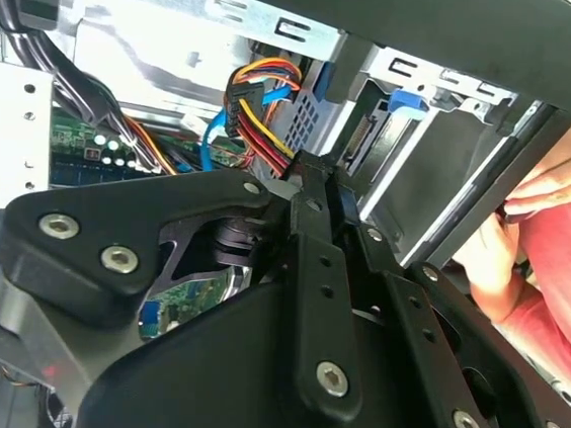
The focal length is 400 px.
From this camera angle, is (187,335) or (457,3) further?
(457,3)

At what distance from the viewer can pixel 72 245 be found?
0.235 ft

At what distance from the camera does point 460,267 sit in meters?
0.791

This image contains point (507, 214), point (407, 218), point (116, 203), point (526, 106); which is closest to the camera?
point (116, 203)

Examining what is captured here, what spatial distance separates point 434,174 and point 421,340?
0.625 feet

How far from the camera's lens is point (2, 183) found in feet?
0.479

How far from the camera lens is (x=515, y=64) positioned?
0.508 feet

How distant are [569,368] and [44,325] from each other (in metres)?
0.778

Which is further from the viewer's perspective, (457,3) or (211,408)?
(457,3)

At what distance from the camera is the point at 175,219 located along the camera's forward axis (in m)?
0.091

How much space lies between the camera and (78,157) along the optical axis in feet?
1.006

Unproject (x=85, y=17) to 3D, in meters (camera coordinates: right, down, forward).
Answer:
(-0.131, -0.129, 0.259)

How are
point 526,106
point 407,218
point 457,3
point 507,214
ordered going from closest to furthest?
1. point 457,3
2. point 526,106
3. point 407,218
4. point 507,214

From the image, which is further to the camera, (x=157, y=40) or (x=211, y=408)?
(x=157, y=40)

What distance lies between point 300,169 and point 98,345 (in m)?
0.094

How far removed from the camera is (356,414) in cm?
6.4

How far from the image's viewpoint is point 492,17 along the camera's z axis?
0.454 ft

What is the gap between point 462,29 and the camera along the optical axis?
0.139 m

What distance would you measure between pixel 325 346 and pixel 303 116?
0.169 meters

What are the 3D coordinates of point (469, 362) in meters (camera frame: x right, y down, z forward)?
(0.048, 0.039, 0.105)

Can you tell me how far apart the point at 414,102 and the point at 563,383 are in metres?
0.718

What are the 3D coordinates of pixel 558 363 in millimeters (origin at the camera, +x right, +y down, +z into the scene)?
(444, 244, 647)

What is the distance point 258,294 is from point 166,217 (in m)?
0.027
